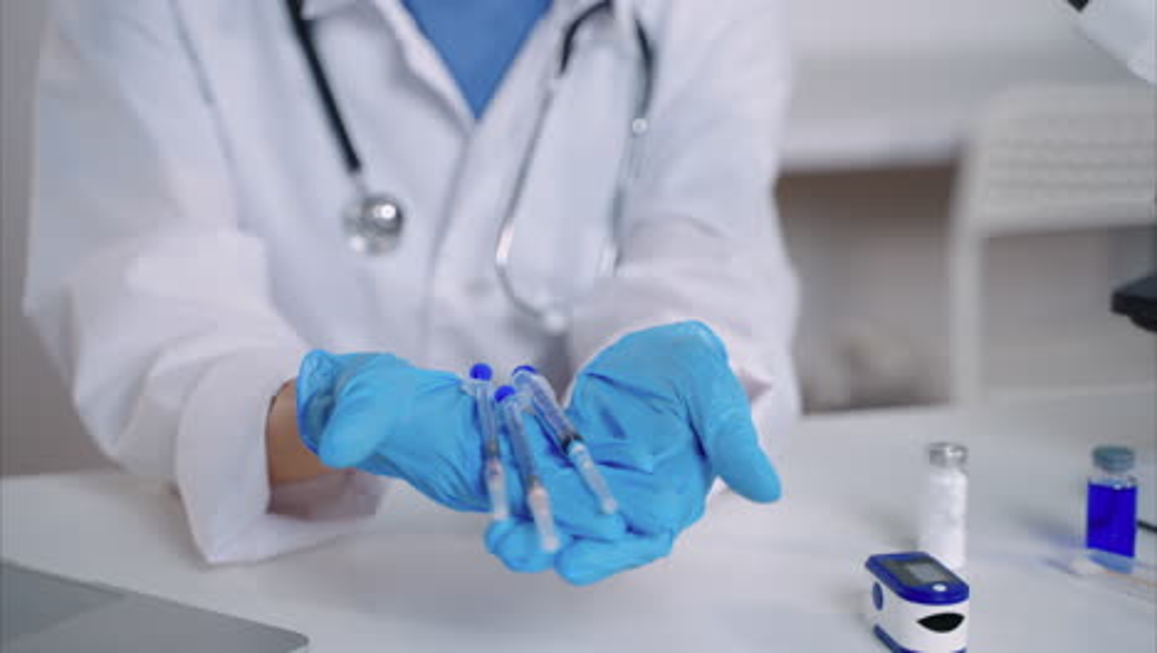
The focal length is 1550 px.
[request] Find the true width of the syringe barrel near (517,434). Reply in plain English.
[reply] 0.8 centimetres, roughly.
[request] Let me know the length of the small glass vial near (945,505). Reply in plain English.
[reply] Somewhere around 6.7 centimetres.
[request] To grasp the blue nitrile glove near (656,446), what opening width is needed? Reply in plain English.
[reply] I'd estimate 11.4 centimetres.
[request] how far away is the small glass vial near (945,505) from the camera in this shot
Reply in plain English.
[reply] I'd say 85.6 centimetres.
